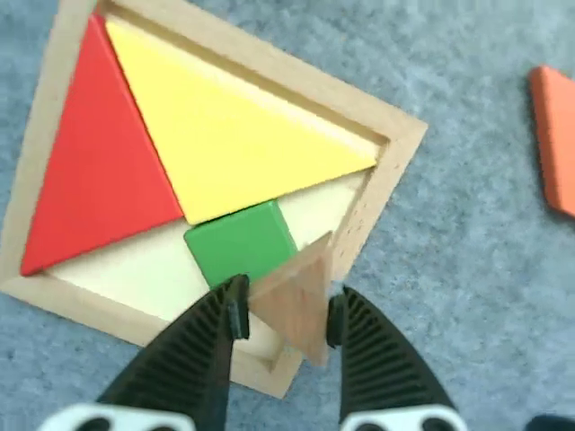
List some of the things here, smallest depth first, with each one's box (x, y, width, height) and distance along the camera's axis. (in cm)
1. orange block: [529, 66, 46, 150], 12.8 cm
2. yellow triangle block: [107, 19, 269, 205], 13.5 cm
3. wooden puzzle tray: [0, 0, 427, 398], 13.6 cm
4. red triangle block: [21, 14, 162, 262], 14.0 cm
5. green square block: [184, 200, 113, 88], 14.4 cm

